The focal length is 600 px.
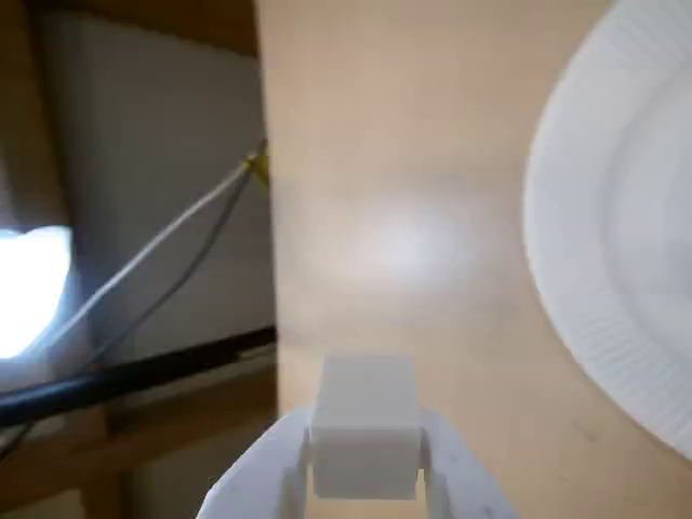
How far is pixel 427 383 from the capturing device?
31.0cm

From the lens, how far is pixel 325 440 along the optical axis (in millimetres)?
109

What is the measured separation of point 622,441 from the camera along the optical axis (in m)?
0.226
